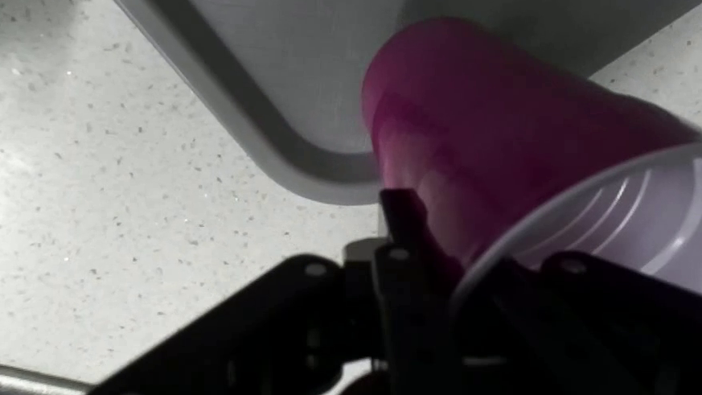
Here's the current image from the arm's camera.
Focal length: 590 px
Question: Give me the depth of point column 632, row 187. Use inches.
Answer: Approximately 7.1 inches.

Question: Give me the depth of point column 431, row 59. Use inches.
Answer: Approximately 6.9 inches.

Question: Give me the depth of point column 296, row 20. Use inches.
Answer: Approximately 9.3 inches.

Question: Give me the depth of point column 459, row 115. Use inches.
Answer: Approximately 5.6 inches.

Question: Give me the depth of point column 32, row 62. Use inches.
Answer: Approximately 9.1 inches.

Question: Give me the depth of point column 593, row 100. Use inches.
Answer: Approximately 5.1 inches.

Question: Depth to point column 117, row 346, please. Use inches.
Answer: Approximately 12.2 inches.

